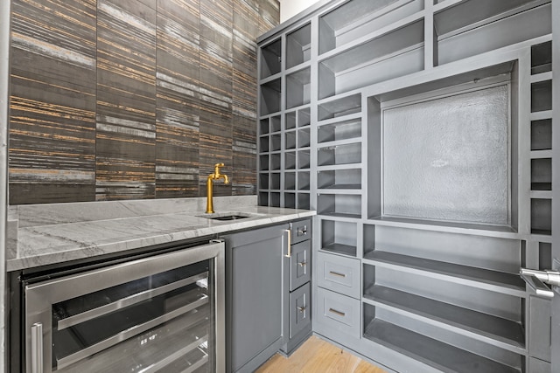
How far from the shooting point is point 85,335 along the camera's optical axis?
2.99 feet

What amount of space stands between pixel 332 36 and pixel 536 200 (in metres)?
1.90

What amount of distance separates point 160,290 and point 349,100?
179 centimetres

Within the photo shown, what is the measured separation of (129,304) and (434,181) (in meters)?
1.95

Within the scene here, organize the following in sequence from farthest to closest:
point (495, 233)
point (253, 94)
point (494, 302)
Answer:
1. point (253, 94)
2. point (494, 302)
3. point (495, 233)

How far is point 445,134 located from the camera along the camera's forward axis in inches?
70.1

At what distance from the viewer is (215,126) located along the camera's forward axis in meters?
2.12

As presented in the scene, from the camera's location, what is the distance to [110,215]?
1524mm

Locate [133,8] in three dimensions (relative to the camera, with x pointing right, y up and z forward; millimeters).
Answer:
(-927, 1129, 1622)

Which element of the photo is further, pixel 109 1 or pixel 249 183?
pixel 249 183

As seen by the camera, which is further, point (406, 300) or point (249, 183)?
point (249, 183)

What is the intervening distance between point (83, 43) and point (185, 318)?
1.58 metres

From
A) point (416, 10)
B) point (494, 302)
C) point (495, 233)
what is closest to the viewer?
point (495, 233)

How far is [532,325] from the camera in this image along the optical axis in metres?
1.21

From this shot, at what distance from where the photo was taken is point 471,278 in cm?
143

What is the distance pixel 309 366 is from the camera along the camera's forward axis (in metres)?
1.66

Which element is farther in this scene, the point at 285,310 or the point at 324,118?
the point at 324,118

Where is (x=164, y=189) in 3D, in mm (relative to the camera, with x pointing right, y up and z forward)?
(-807, -25, 1798)

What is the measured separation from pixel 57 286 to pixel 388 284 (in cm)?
202

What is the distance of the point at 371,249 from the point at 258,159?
132 centimetres

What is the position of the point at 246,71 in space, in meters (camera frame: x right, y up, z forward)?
(-0.32, 1.08, 2.41)

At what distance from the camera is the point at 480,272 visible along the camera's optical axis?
1533 millimetres

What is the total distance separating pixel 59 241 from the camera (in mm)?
954
